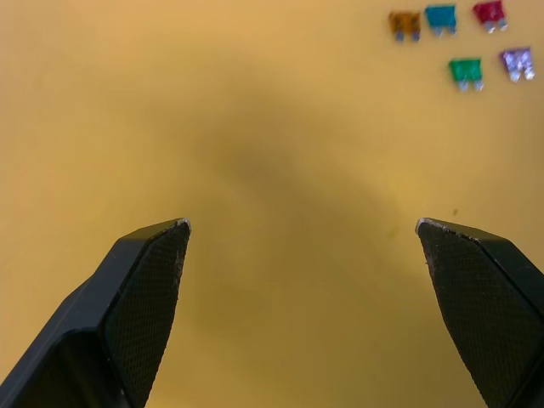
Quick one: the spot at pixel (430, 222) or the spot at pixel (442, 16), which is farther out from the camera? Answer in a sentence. Of the spot at pixel (442, 16) and the spot at pixel (430, 222), the one with the larger depth is the spot at pixel (442, 16).
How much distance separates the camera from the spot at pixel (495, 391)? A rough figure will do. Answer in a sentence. The spot at pixel (495, 391) lies at roughly 3 inches from the camera.
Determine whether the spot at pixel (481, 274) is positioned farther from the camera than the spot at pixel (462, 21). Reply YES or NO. NO.
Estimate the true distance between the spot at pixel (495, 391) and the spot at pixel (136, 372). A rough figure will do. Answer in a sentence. The real-world distance between the spot at pixel (495, 391) and the spot at pixel (136, 372) is approximately 3 inches.
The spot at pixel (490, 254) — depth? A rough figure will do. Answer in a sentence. Seen from the camera, the spot at pixel (490, 254) lies at a depth of 3 inches.
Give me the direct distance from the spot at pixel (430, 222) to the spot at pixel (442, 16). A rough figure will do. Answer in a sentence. As the crow flies, the spot at pixel (430, 222) to the spot at pixel (442, 16) is 7 inches.
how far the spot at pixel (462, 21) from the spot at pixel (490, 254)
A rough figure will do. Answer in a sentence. From the spot at pixel (462, 21) to the spot at pixel (490, 254) it is 8 inches.
